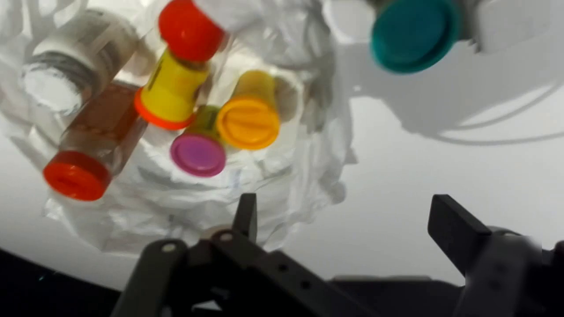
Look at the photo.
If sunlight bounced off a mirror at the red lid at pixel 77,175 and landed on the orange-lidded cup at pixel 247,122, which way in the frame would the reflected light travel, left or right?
Right
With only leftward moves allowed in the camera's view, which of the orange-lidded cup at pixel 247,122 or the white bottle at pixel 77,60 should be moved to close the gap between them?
The orange-lidded cup
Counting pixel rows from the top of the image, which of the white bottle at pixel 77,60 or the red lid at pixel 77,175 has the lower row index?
The white bottle
